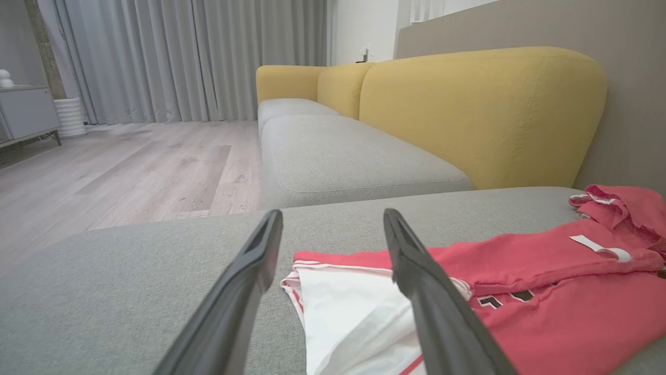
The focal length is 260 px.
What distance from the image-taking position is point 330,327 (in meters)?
0.193

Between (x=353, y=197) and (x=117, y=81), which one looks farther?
(x=117, y=81)

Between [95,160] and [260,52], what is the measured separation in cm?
228.1

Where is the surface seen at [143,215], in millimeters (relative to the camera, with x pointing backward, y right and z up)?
(-1109, -839, -74)

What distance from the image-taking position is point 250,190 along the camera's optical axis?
1380mm

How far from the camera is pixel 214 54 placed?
3.067m

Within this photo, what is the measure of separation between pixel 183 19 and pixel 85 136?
168.8 cm

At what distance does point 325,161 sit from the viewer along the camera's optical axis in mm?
690

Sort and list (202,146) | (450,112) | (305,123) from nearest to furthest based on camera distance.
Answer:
(450,112)
(305,123)
(202,146)

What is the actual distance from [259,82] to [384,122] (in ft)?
6.087

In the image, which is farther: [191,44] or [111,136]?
[191,44]

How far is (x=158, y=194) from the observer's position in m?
1.296

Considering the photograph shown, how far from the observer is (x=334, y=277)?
23.0 centimetres

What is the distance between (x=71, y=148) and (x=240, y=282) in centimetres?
299.9

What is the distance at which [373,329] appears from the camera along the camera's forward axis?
18.2 cm

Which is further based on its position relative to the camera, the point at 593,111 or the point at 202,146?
the point at 202,146

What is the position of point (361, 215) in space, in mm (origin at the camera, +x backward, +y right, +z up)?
(-391, 44, -26)

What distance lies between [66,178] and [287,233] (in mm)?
1910

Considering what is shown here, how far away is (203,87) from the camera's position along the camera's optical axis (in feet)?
10.443

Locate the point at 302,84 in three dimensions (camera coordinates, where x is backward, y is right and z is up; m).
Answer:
(-2.621, -0.316, 1.189)

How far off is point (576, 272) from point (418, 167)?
47.2 centimetres

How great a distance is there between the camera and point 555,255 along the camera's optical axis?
0.882 ft

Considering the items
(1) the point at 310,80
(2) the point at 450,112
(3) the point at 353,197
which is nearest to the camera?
(3) the point at 353,197
